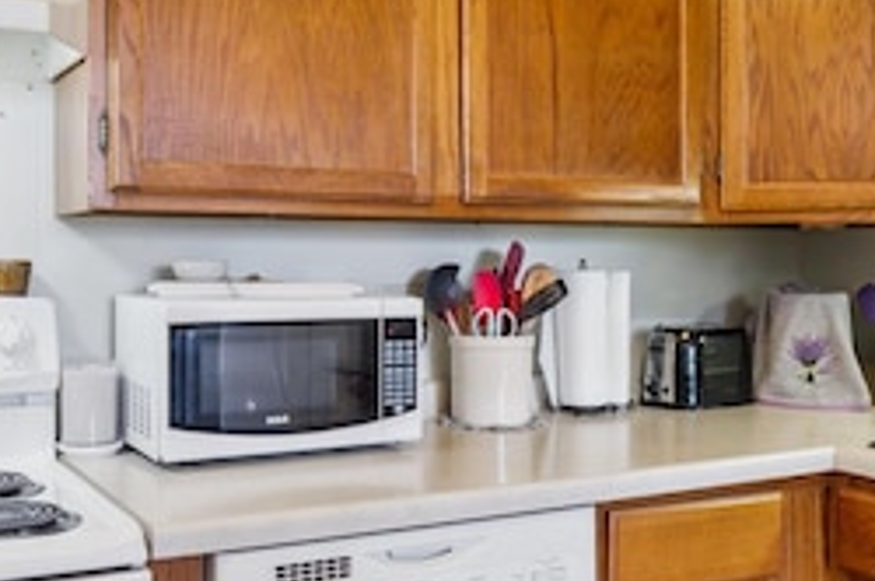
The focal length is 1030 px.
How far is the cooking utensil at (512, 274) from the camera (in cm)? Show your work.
Opposite edges: (514, 239), (508, 308)
True size ~ 14.2 cm
Size in the image = sqrt((514 - 508)**2 + (308 - 239)**2) = 69 px
Distance from the camera = focal length * true size / size in the image = 1030 * 14.2 / 69 = 212.0 cm
